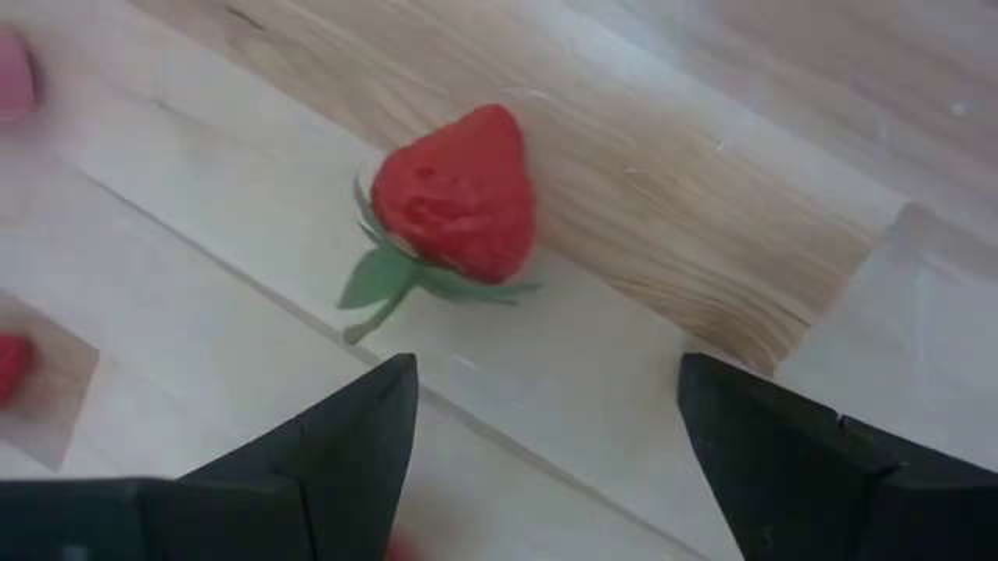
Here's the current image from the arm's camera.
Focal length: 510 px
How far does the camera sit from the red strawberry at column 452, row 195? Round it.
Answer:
10 cm.
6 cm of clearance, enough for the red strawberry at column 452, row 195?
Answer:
Yes.
